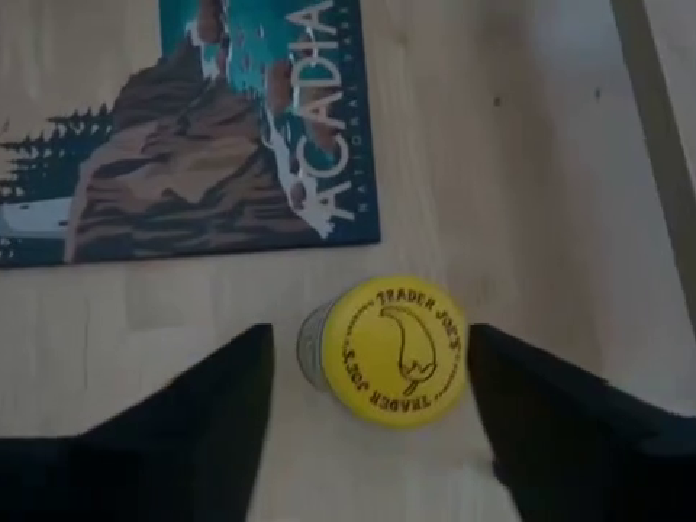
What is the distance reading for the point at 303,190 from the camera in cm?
25.5

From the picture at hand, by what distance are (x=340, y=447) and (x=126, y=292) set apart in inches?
5.29

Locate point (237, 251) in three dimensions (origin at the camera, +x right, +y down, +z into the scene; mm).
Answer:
(-59, -5, 246)

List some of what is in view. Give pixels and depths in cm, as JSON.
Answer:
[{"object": "yellow-lidded jar", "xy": [399, 350], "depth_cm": 14.3}]

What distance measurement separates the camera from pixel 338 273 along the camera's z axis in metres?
0.26

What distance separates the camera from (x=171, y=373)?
0.23 m

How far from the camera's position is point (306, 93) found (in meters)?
0.26

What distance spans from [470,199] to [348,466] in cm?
16.4

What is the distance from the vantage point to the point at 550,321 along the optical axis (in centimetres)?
27.7

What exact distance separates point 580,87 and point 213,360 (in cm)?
31.7

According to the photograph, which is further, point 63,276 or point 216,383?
point 63,276

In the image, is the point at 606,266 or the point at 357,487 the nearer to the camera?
the point at 357,487

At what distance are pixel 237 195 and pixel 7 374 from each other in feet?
0.46

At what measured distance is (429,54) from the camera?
295mm

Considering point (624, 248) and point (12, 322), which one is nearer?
point (12, 322)

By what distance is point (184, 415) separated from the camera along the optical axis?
0.208 feet

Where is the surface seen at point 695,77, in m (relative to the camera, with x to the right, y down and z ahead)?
(0.099, -0.052, 0.138)

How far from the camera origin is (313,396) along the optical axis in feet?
0.80
